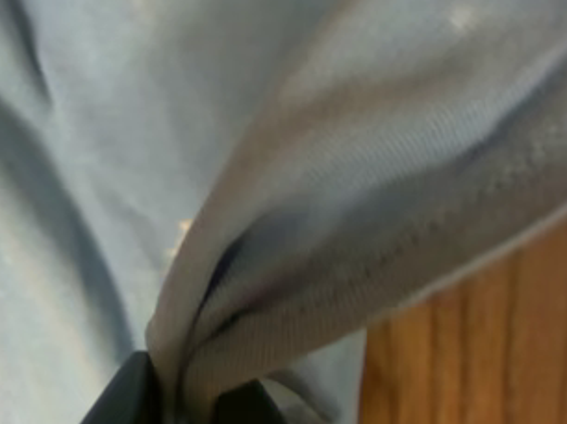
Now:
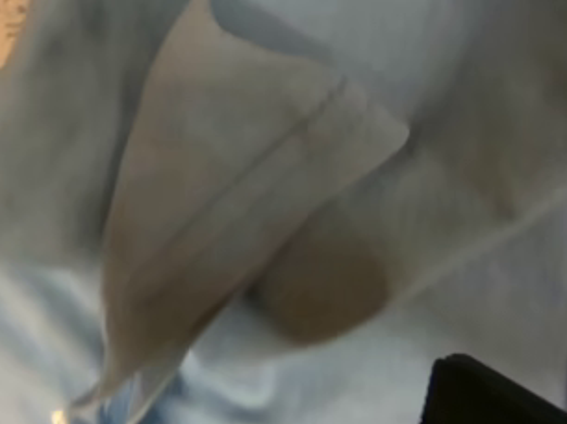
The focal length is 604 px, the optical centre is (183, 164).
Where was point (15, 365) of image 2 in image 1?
out of view
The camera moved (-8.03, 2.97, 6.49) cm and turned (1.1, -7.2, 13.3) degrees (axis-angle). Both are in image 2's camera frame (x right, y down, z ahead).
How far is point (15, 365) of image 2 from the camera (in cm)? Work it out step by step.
Same point in image 1: out of view, so can't triangulate
Depth by eye ≈ 18.4 cm
